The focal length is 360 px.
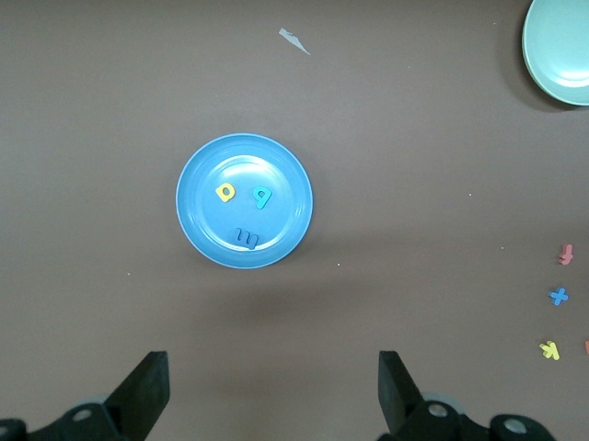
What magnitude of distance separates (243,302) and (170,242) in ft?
0.480

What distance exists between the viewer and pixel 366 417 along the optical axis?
0.597 meters

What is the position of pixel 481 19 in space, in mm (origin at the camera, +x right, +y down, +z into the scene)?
(269, -300, 516)

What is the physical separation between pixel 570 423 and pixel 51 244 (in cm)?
90.5

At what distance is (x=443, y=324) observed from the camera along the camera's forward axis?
1.900 ft

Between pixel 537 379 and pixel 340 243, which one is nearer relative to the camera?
pixel 340 243

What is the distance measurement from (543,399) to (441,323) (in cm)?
23.3

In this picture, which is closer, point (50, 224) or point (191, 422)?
point (50, 224)

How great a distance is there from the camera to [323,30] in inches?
20.11

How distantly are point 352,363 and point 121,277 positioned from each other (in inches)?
15.39

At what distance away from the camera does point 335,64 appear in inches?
20.39

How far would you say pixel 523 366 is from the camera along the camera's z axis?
0.595 m

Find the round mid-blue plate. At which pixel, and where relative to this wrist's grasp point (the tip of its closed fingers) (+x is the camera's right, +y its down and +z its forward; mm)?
(198, 225), offset (-137, -61, 366)

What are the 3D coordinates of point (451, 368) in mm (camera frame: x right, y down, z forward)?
(257, 241, 591)

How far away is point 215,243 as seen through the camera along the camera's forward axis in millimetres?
536

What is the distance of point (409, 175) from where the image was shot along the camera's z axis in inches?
21.42

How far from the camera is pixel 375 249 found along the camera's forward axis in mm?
558
